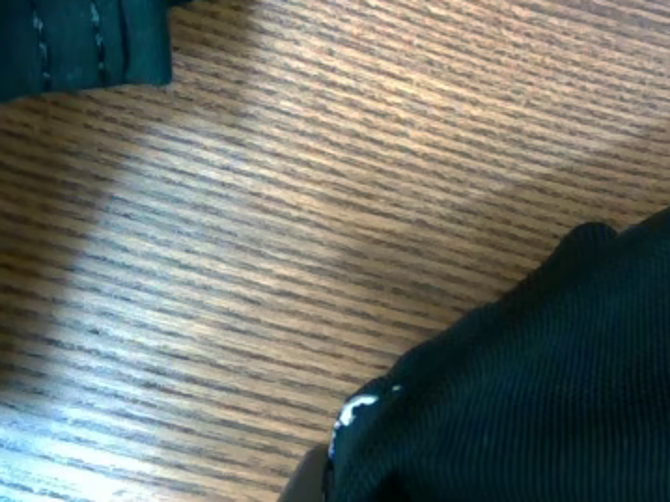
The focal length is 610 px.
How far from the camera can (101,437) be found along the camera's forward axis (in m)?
0.097

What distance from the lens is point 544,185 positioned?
0.100 metres

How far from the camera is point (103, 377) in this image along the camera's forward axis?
0.096m

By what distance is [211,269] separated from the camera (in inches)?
3.81

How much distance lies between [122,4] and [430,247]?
0.186ft

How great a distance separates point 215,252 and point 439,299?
0.122ft

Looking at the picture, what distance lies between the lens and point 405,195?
9.9cm

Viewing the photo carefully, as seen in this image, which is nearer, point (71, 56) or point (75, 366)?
point (71, 56)

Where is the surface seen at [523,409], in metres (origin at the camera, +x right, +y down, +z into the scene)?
(0.030, 0.025, 0.094)

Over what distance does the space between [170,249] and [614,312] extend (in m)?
0.071

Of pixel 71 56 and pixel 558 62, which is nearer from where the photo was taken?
pixel 71 56

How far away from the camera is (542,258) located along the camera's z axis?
101 mm

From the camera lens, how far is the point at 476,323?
0.099 metres

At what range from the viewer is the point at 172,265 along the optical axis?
0.316ft

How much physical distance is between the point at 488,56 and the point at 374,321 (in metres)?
0.047

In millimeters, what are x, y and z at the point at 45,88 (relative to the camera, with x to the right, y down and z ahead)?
(-34, -19, 71)

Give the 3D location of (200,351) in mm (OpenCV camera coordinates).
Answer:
(-21, 16, 97)

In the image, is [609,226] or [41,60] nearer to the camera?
[41,60]

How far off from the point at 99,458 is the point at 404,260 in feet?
0.191

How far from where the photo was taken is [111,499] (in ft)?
0.319

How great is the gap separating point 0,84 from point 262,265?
0.144 feet
